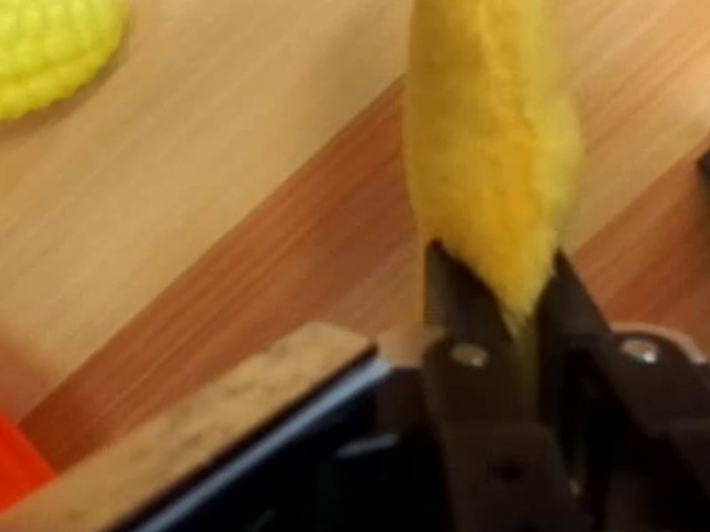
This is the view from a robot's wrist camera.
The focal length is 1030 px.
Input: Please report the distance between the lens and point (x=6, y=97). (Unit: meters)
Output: Somewhere near 0.178 meters.
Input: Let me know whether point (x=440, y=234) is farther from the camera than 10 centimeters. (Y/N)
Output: Y
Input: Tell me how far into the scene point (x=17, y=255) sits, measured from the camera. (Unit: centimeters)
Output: 21.5 centimeters.
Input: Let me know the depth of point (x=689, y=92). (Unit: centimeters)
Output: The camera is 22.8 centimeters from point (x=689, y=92).
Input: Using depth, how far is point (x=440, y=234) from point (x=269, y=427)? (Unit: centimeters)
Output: Straight line: 6.0 centimeters.
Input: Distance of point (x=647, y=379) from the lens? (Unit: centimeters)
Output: 12.3 centimeters.
